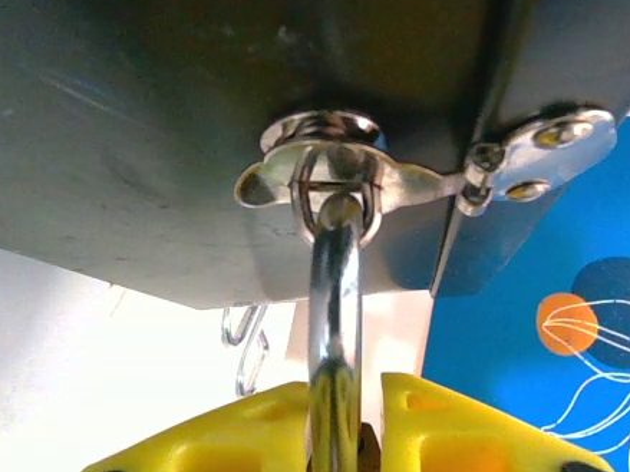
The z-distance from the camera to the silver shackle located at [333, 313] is 6.5 cm.
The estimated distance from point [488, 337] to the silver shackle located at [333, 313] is 54.5 cm.
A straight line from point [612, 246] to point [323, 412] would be 58.7 cm long.
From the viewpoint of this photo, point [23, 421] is 18.2 cm away.
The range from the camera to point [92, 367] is 21.4 cm.
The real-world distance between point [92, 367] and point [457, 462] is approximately 17.4 cm.
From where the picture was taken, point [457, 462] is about 7.3 cm away.
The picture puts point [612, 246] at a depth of 56.6 cm.
